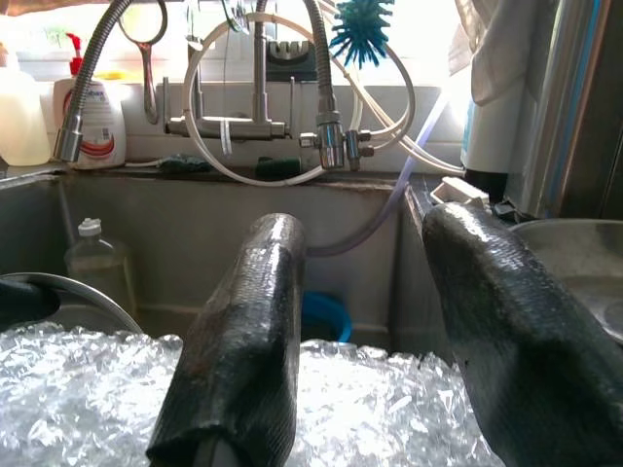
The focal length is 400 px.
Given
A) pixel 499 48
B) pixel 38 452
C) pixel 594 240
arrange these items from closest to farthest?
pixel 38 452 < pixel 594 240 < pixel 499 48

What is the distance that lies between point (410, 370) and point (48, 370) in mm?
116

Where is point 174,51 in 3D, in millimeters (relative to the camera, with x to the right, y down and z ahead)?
(-199, -267, 587)

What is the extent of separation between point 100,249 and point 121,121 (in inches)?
7.94

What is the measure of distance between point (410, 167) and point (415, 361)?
15.42 inches

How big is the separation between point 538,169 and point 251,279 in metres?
0.323

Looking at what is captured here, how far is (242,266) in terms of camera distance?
7.2 centimetres

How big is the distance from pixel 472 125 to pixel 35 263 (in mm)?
607

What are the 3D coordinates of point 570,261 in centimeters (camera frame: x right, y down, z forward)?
(16.2, 2.2, 22.9)

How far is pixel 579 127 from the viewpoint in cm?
28.9

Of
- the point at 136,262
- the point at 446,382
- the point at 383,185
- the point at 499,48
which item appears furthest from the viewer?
the point at 136,262

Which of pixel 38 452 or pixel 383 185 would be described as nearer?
pixel 38 452

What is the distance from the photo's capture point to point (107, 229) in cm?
59.6

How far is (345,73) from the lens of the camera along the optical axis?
0.467 meters

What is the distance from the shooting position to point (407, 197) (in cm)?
45.0

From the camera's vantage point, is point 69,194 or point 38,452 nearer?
point 38,452

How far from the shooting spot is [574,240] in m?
0.235

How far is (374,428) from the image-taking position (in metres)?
0.102

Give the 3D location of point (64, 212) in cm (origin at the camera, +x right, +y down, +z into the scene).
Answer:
(-37.3, -2.0, 59.5)

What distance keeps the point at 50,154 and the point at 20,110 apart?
0.076m

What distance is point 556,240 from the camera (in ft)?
0.765

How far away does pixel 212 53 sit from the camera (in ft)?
1.806

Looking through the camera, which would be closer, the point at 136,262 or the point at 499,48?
the point at 499,48
